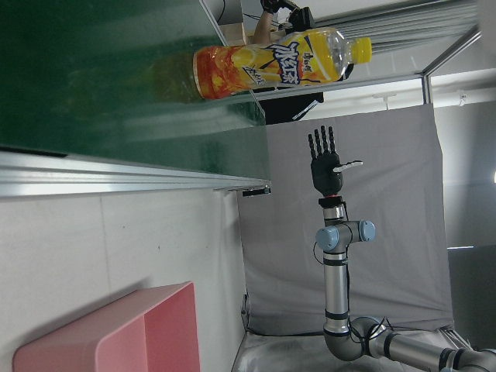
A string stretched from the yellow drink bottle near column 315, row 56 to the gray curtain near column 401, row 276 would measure 1462 mm.
